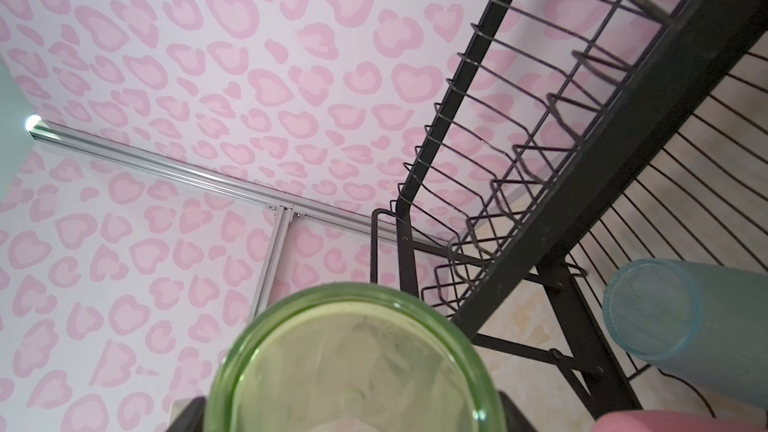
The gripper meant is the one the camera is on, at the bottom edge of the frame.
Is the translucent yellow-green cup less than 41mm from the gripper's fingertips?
yes
